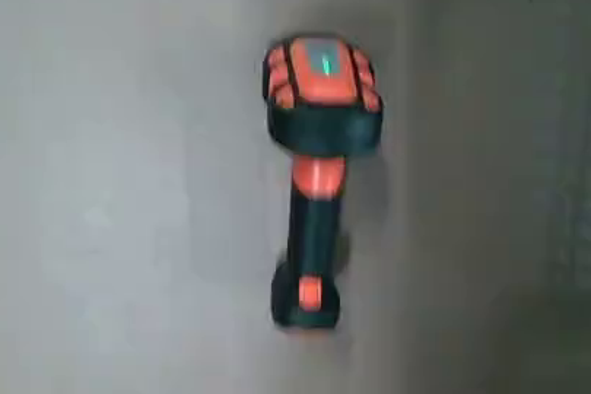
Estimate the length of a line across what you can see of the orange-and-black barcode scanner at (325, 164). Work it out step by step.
True size ≈ 19.9 cm
Endpoints: (320, 36), (332, 327)
Size in pixels = √((332 − 320)² + (327 − 36)²) = 291 px
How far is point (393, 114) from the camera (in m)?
0.409
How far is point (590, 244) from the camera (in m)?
0.442
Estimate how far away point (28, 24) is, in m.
0.390
